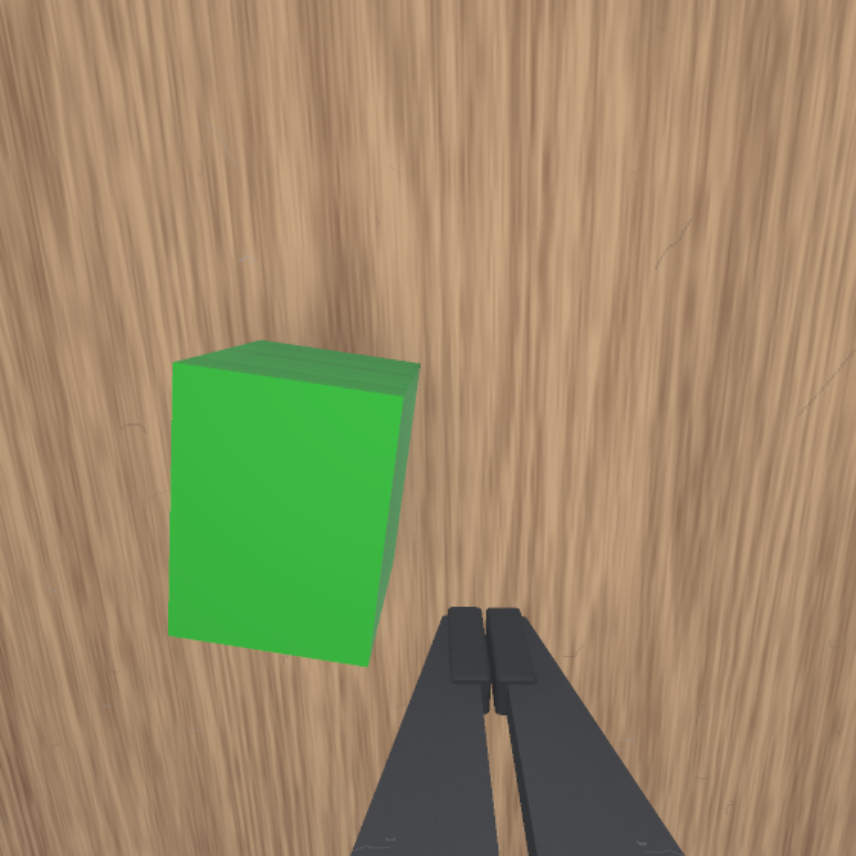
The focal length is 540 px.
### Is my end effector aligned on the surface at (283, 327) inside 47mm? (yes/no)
No

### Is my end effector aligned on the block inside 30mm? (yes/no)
No

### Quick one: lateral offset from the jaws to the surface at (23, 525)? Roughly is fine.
Best guess: 171mm left.

